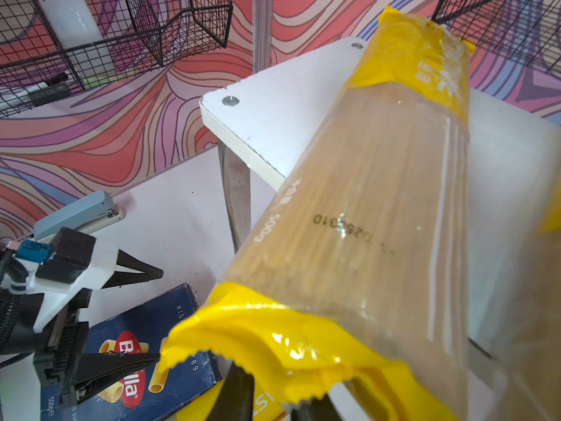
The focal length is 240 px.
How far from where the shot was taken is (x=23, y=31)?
1.090 feet

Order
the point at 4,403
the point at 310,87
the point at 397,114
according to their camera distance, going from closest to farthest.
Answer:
the point at 397,114, the point at 310,87, the point at 4,403

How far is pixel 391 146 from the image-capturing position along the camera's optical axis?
0.355ft

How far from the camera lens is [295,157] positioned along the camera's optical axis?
0.143 meters

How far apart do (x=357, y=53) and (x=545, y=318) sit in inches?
9.13

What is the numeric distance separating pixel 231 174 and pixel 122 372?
222 millimetres

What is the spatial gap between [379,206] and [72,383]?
10.67 inches

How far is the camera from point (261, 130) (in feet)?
0.509

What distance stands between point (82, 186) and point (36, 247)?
0.467 m

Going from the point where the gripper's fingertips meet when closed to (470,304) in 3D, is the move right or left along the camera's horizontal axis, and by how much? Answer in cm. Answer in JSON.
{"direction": "right", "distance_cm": 8.5}

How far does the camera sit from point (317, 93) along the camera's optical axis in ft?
0.612

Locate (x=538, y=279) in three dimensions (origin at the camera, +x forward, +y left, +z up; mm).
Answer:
(111, -114, -29)

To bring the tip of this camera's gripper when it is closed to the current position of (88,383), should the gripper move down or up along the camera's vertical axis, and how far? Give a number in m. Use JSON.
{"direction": "down", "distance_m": 0.097}

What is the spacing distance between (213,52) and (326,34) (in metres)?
0.264

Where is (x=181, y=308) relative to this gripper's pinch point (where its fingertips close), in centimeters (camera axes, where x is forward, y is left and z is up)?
(25.5, 14.4, -8.9)

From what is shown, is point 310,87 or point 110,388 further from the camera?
point 110,388

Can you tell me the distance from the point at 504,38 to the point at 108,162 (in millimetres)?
742

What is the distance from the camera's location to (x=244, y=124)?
157mm

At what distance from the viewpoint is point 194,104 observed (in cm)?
59.7

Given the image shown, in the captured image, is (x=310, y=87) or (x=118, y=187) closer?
(x=310, y=87)

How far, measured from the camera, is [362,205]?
8.6cm

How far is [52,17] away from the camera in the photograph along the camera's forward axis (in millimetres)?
260

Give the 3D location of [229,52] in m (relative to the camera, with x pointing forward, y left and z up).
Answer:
(0.579, 0.128, 0.370)

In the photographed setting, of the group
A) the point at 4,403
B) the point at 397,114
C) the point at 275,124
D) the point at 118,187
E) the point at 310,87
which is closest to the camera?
the point at 397,114

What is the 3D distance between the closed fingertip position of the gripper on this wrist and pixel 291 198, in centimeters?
5.6

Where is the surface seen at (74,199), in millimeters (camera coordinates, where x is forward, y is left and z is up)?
(535, 495, 26)

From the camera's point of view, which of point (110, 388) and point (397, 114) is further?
point (110, 388)
